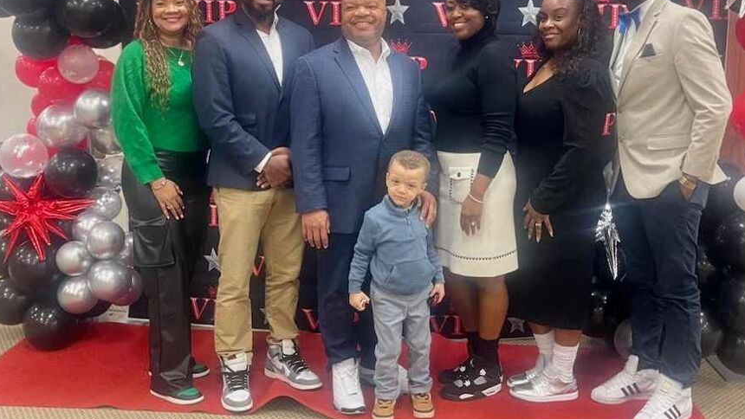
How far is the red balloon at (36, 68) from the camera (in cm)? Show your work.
Edges: (14, 65), (55, 65)
Physical span ~ 17.8 cm
Apparent span = 55 - 14 = 41 px
Focal length ~ 670 px
Depth = focal length * physical span / apparent span = 670 * 17.8 / 41 = 290.9 cm
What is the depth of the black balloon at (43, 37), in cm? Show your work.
Edges: (11, 36), (68, 36)
Physical span ~ 22.9 cm
Apparent span = 68 - 11 = 57 px
Depth = focal length * physical span / apparent span = 670 * 22.9 / 57 = 269.2 cm
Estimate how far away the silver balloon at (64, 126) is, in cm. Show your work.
Edges: (35, 129), (87, 129)
Physical span ~ 21.8 cm
Apparent span = 87 - 35 = 52 px
Depth = focal length * physical span / apparent span = 670 * 21.8 / 52 = 280.9 cm
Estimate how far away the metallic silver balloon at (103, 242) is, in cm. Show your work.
Edges: (85, 240), (125, 240)
Physical span ~ 16.4 cm
Apparent span = 125 - 85 = 40 px
Depth = focal length * physical span / apparent span = 670 * 16.4 / 40 = 274.7 cm
